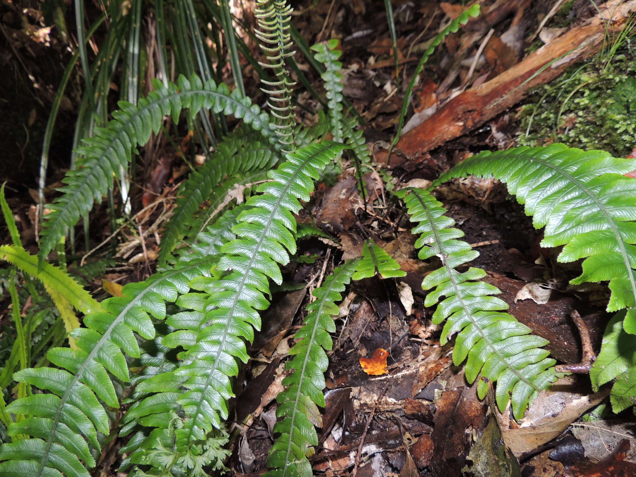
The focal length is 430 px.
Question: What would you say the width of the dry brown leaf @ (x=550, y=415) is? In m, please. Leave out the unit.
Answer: 0.040

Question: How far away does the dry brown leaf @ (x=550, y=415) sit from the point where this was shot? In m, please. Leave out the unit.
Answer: 0.397

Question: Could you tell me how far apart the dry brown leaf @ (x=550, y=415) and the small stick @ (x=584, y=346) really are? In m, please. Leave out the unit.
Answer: 0.074

